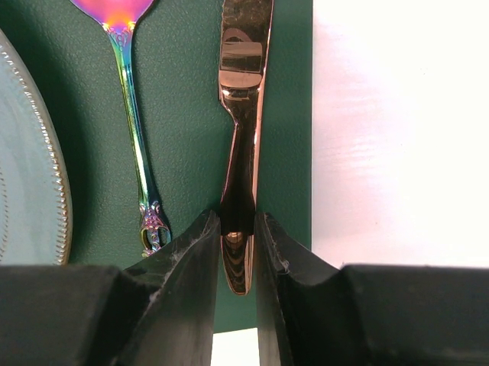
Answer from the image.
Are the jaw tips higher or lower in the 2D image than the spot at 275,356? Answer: The jaw tips are higher in the 2D image.
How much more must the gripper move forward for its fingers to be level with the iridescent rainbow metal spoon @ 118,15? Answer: Close to 37 millimeters.
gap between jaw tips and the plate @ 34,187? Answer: Distance is 88 millimeters.
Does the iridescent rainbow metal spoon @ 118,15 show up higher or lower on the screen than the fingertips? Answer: The iridescent rainbow metal spoon @ 118,15 is higher in the picture.
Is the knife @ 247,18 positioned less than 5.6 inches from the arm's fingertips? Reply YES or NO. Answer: YES
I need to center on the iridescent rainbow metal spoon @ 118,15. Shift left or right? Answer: Looks like left.
